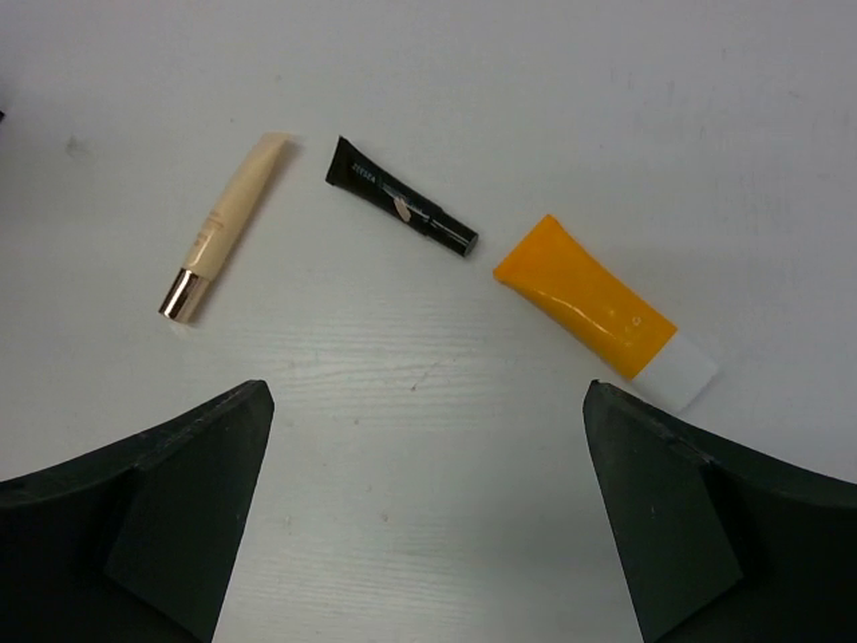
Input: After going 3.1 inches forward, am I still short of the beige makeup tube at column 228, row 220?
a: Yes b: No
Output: a
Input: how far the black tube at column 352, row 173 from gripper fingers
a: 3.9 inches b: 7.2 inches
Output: b
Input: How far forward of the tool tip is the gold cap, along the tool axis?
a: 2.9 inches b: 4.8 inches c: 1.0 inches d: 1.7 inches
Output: b
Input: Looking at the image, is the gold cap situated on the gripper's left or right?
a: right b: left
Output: b
